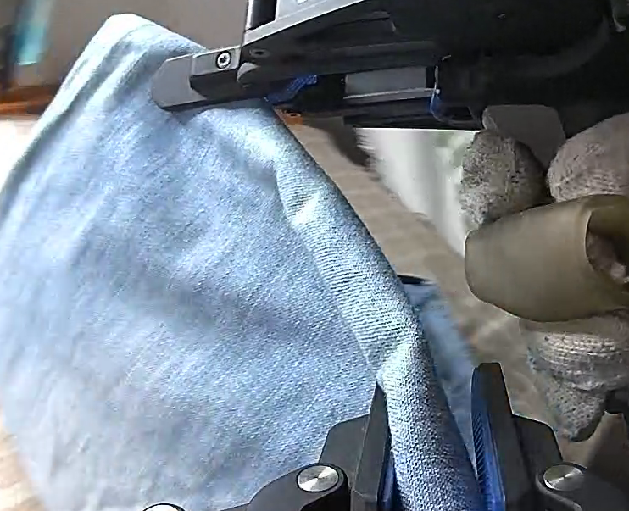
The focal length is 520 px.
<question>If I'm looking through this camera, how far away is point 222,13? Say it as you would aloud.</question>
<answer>five hundred seventy-three millimetres</answer>
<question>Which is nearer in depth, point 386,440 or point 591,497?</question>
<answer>point 591,497</answer>
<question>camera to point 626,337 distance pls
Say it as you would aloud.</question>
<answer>one hundred one millimetres</answer>
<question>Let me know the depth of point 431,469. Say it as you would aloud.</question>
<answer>eighty-two millimetres</answer>
